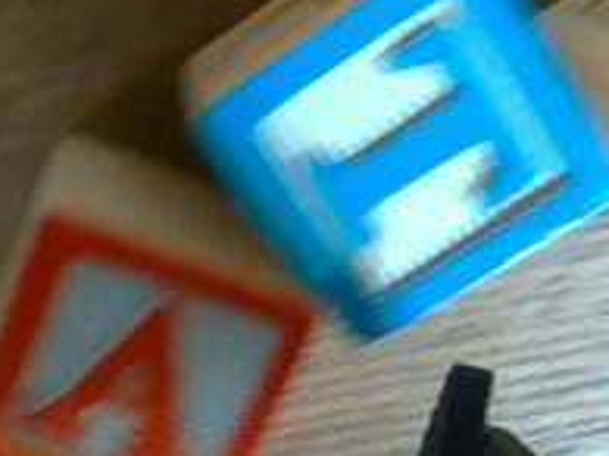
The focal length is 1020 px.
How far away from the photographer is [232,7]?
124 mm

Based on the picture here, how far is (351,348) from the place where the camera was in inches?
5.57

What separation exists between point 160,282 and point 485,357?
0.06m

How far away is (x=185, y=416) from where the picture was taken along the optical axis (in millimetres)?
106

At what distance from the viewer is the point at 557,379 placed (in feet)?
0.48

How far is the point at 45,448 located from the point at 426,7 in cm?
5.8

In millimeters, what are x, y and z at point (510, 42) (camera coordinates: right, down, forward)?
(19, -18, 99)

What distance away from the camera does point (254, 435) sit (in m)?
0.11

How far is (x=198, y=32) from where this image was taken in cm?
12.4

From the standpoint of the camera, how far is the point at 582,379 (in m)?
0.15

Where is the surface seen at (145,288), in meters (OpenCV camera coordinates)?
(-0.016, 0.006, 0.101)

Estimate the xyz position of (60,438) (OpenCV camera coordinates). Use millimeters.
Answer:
(-25, 22, 105)

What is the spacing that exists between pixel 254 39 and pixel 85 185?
24 millimetres

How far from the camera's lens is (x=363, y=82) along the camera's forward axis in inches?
3.87

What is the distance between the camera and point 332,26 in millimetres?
97
